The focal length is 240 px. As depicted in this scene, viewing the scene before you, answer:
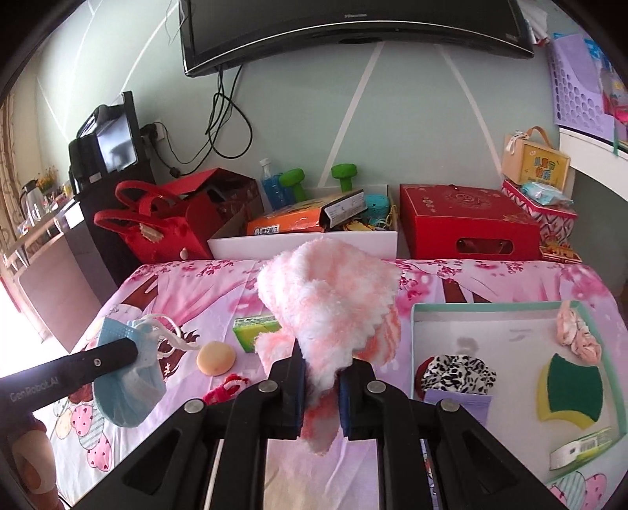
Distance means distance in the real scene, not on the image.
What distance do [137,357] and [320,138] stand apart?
26.77 inches

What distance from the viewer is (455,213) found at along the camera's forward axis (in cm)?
44.3

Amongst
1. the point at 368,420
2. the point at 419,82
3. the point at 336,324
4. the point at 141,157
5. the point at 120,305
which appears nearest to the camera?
the point at 368,420

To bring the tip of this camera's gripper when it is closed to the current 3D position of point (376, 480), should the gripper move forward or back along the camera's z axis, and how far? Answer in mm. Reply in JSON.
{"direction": "forward", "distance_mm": 21}

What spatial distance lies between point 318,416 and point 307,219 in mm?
391

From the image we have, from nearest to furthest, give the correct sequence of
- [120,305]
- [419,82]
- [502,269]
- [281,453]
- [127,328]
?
[127,328] → [281,453] → [502,269] → [120,305] → [419,82]

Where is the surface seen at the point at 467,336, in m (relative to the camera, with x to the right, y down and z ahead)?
(0.186, 0.074, 0.254)

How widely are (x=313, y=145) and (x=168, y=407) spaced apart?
70.0cm

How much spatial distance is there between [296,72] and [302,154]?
26.2 centimetres

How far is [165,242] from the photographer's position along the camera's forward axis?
1.707ft

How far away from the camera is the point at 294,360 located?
97 millimetres

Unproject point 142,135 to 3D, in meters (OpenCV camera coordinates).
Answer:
(-0.665, -0.534, 0.613)

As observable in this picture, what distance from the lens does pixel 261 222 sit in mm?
547

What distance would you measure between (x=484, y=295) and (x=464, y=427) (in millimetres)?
320

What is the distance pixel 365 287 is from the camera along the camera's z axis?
0.136 metres

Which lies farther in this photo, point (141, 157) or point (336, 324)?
point (141, 157)

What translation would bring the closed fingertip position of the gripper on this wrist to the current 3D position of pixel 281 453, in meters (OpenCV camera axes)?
(-0.036, 0.130, 0.053)

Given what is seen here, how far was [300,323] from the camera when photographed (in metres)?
0.114

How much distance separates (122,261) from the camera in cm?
56.2

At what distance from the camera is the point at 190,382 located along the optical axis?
25.5 centimetres

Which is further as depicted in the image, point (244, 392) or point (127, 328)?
point (127, 328)

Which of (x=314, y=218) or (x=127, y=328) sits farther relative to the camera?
(x=314, y=218)

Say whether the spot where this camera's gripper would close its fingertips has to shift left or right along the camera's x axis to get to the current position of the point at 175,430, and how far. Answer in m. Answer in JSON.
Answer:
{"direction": "left", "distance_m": 0.045}

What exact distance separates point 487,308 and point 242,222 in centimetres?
62.3

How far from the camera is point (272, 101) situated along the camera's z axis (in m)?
0.561

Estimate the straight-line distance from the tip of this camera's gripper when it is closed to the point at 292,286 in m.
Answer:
0.035

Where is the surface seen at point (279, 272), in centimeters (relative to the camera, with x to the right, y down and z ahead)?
(-2.4, -0.3, 14.6)
